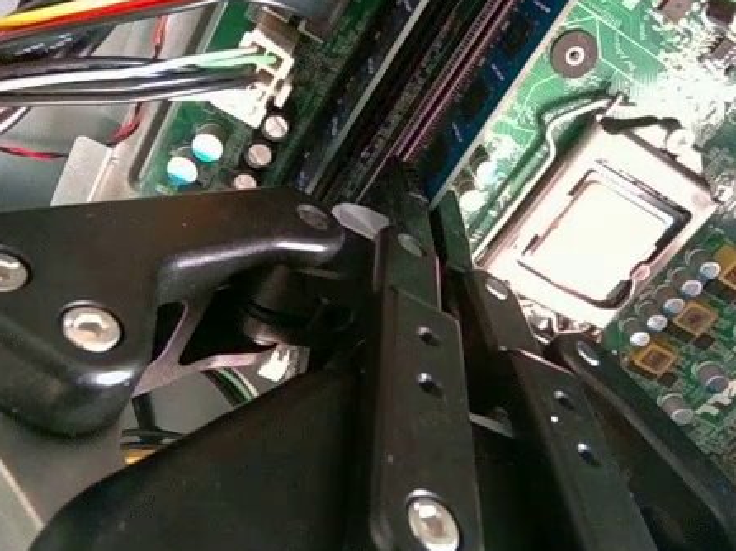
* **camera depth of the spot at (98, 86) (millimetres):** 116
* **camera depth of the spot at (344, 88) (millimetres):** 157
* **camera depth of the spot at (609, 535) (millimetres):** 75
